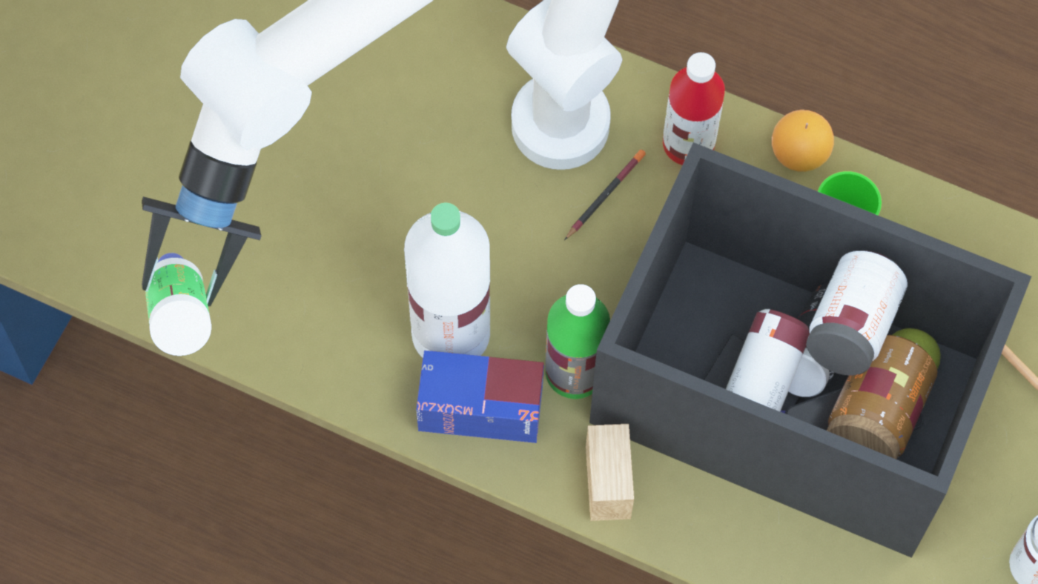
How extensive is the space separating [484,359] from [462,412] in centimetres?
6.5

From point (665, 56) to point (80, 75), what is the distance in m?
1.295

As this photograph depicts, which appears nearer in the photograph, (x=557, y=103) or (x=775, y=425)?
(x=775, y=425)

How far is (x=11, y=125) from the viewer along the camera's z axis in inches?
111.09

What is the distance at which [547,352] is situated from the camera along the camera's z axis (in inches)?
103.56

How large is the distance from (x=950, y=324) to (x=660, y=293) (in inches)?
12.70

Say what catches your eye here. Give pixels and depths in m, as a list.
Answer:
- jar (769, 359): 2.544 m
- bottle (693, 107): 2.682 m

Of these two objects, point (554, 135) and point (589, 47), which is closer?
point (589, 47)

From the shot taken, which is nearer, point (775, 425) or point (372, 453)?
point (775, 425)

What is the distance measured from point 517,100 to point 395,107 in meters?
0.147

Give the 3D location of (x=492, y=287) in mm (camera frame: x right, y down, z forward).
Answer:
(-30, -5, 2747)

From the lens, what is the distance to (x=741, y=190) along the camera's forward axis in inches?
102.18

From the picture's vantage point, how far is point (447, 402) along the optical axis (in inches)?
103.00

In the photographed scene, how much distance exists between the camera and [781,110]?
386.0 cm

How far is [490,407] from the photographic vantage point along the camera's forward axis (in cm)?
261.4

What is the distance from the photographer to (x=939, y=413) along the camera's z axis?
2.688 meters

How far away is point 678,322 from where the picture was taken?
8.951 feet

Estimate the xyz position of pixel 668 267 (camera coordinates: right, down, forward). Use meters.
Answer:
(0.166, -0.028, 2.695)
